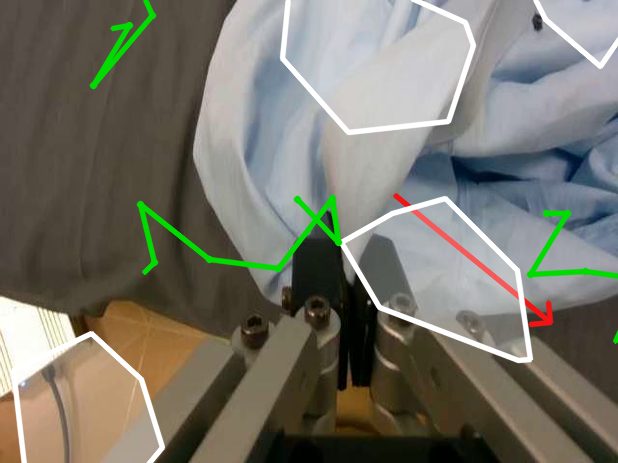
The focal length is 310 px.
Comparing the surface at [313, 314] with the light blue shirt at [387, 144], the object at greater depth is the light blue shirt at [387, 144].
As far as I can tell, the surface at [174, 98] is twenty-four centimetres from the camera.
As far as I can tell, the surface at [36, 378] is eighty-one centimetres from the camera.
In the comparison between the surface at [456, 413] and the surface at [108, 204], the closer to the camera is the surface at [456, 413].
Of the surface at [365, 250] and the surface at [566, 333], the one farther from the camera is the surface at [566, 333].
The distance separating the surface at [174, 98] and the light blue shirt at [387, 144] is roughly nineteen centimetres.
